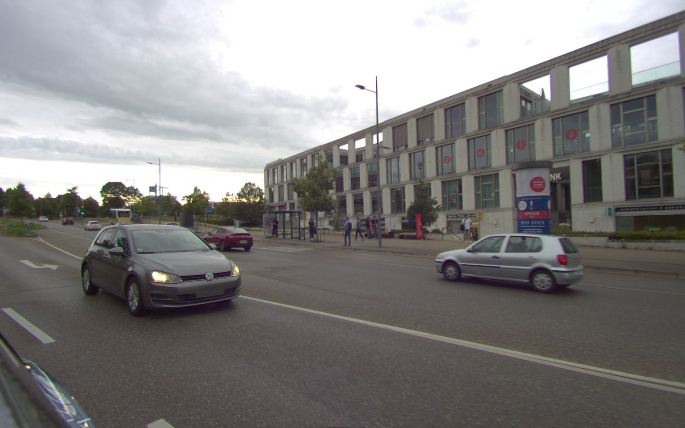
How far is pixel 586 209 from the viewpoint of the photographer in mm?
28331

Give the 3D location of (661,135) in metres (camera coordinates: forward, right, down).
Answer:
(24.75, 22.54, -5.20)

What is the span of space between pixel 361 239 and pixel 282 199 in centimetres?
4886

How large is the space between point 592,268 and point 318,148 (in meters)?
56.6

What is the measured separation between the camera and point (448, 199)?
39.9 meters

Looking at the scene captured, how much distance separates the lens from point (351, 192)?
53.8 meters

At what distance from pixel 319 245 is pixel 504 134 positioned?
21755 mm

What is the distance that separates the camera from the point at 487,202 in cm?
3625

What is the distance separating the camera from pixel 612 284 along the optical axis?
7.53 m

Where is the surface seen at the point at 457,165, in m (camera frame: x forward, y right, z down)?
(38.51, 12.98, -4.99)

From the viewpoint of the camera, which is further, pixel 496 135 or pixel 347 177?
pixel 347 177

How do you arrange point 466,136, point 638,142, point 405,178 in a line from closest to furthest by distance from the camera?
point 638,142, point 466,136, point 405,178

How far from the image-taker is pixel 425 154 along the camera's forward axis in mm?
42198

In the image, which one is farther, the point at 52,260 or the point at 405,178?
the point at 405,178

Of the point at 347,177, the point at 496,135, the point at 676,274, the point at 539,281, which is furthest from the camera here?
the point at 347,177

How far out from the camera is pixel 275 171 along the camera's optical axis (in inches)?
3110

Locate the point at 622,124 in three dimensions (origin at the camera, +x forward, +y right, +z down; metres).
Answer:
(26.77, 21.47, -6.46)

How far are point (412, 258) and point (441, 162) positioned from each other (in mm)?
25391

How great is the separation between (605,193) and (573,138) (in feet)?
16.9

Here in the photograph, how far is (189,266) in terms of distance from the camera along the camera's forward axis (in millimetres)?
6904

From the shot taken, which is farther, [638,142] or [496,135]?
[496,135]

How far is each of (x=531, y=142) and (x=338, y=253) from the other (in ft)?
72.3

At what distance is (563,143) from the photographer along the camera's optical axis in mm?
30179
